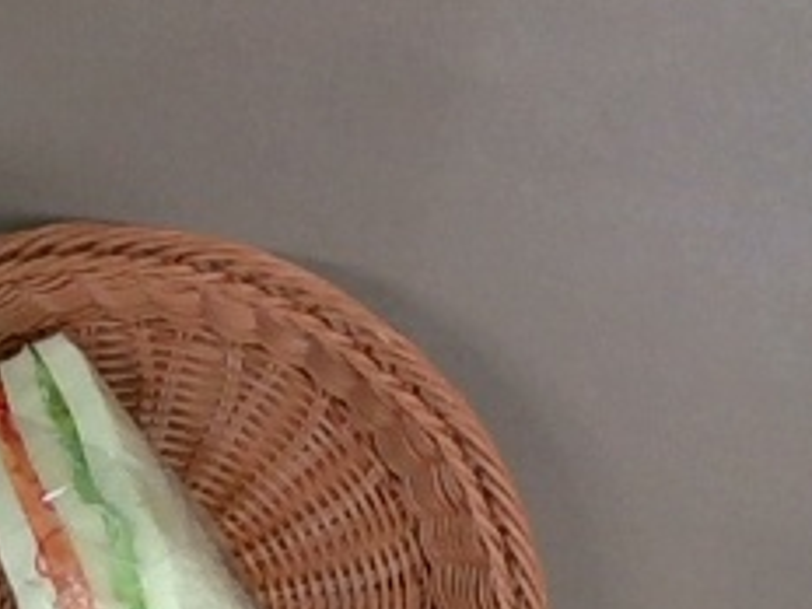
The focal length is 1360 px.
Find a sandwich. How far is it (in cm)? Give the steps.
Position in the image: (110, 558)
Opposite edges: (16, 601), (198, 504)
Apparent size = √((198 − 16)² + (601 − 504)²) = 206 px
True size ≈ 6.2 cm
Distance = focal length × true size / apparent size = 1360 × 6.2 / 206 = 40.9 cm
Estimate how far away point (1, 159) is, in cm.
49.2
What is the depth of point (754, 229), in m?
0.51
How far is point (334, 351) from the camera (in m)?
0.45
